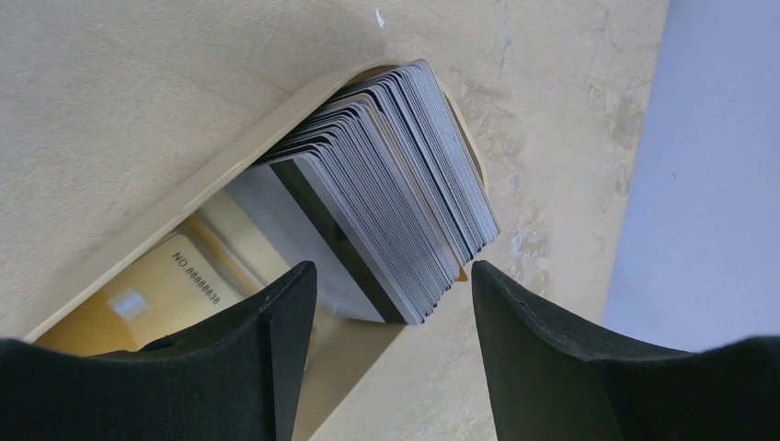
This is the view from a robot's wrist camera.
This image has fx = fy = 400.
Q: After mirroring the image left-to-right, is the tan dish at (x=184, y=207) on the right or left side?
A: right
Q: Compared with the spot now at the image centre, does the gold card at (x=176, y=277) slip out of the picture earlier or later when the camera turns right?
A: earlier
